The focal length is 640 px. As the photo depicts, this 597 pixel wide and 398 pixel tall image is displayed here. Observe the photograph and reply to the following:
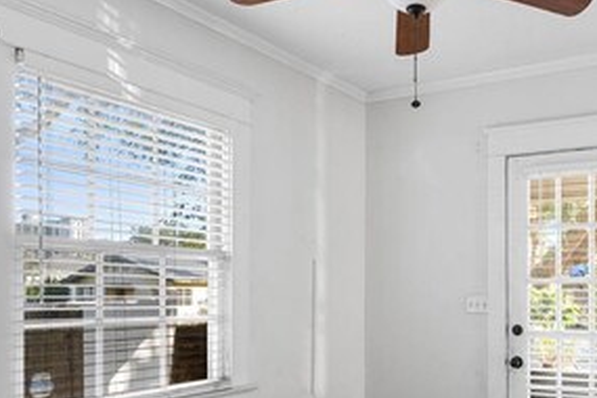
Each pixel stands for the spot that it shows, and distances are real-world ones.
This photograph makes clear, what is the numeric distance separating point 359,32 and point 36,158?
1675 mm

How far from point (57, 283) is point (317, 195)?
169cm

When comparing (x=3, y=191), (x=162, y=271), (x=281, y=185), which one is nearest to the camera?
(x=3, y=191)

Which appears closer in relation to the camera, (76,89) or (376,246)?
(76,89)

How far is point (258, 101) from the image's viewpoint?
12.3 feet

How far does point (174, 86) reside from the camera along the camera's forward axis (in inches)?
129

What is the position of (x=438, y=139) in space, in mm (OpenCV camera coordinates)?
(918, -389, 4190)

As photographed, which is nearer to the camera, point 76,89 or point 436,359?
point 76,89

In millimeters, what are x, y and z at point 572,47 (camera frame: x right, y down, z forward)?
(1531, -858, 3511)

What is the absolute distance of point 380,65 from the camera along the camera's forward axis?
4.02m

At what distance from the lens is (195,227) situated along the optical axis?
131 inches

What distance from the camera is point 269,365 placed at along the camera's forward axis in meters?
3.60

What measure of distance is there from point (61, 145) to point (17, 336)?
76 centimetres

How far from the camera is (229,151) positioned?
3.52 meters

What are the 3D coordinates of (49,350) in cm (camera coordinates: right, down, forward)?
(-95, 61, 274)

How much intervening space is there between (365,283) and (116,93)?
206cm

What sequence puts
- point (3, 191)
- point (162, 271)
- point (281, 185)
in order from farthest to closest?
point (281, 185), point (162, 271), point (3, 191)

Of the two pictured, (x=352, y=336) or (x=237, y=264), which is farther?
(x=352, y=336)

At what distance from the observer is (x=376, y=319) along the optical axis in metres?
4.31

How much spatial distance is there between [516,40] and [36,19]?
223 centimetres

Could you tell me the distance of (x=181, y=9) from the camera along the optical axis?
3356 millimetres

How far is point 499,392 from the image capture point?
3671 millimetres

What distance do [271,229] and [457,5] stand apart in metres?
1.54
